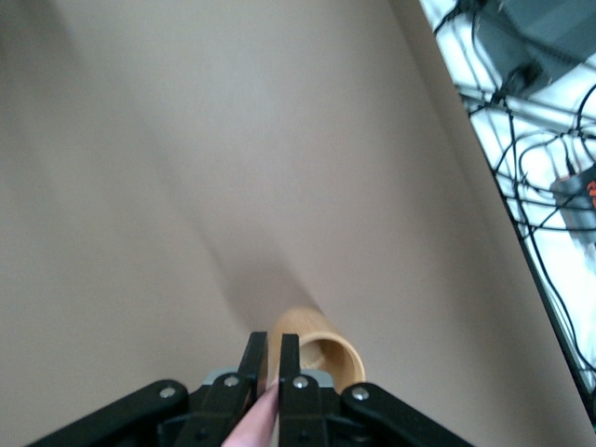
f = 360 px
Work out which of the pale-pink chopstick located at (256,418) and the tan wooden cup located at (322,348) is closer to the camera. the pale-pink chopstick
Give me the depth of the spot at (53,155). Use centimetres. 40.5 cm
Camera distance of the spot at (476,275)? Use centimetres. 46.0 cm
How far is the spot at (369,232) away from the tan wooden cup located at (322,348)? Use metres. 0.188 m
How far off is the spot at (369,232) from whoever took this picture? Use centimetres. 44.5 cm
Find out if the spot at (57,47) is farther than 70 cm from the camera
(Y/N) N
